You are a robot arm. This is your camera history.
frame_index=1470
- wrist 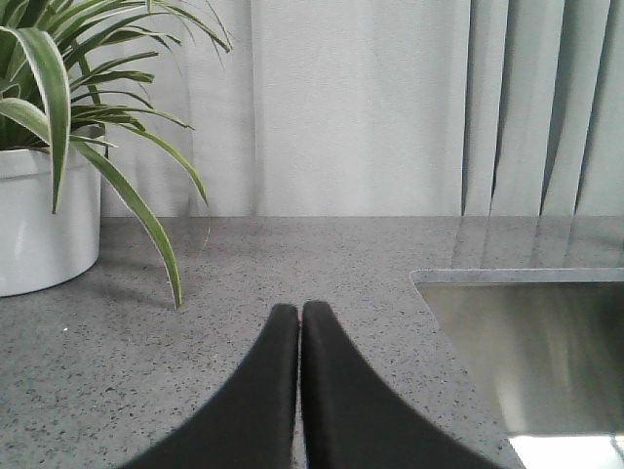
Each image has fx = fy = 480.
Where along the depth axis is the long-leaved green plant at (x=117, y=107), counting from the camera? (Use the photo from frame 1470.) 476 mm
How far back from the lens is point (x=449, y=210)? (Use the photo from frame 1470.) 668 mm
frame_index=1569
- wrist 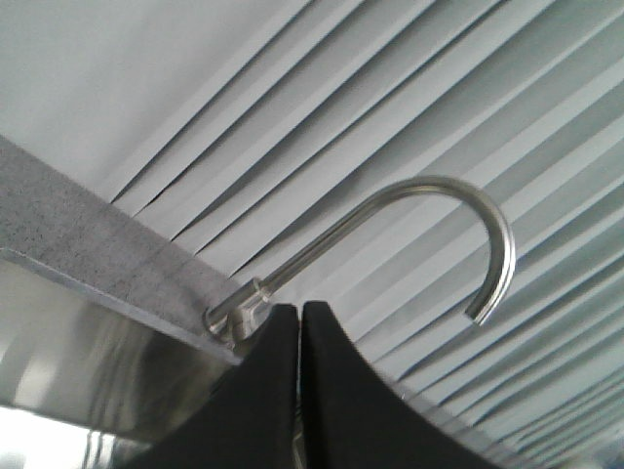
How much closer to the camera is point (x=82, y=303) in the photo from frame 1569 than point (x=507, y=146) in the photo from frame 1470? 121 mm
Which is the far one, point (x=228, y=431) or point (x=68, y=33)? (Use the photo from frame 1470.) point (x=68, y=33)
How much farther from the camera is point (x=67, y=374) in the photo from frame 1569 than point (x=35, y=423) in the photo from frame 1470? 290 mm
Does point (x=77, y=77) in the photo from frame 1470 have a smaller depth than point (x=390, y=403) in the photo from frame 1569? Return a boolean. false
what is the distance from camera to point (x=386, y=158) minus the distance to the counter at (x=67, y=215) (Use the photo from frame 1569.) 162 mm
